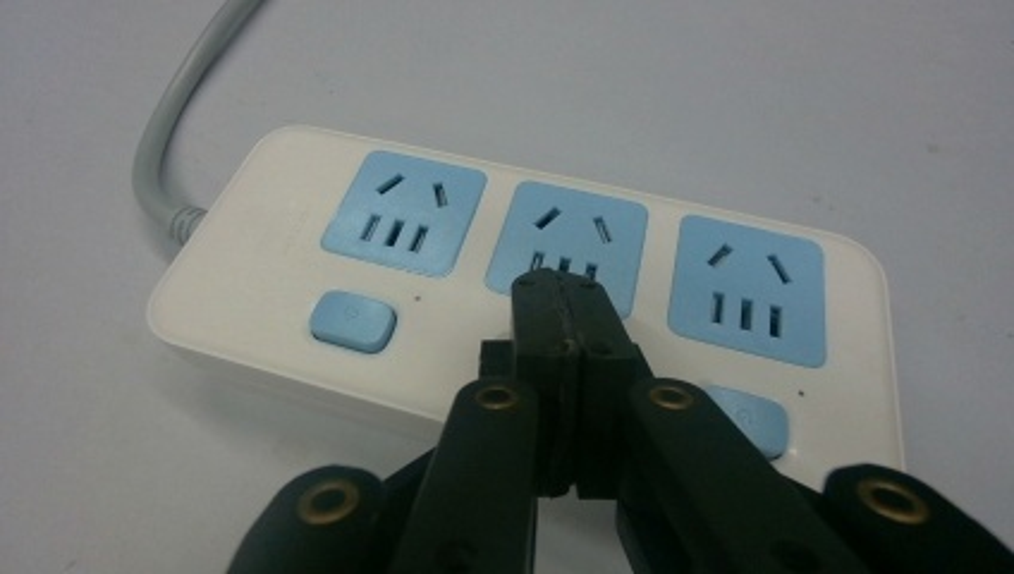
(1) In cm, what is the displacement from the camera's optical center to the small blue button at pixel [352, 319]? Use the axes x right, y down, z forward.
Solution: [-3.4, 0.7, 11.5]
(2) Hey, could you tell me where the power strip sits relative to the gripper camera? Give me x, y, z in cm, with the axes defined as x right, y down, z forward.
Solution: [-3.7, -0.7, 12.5]
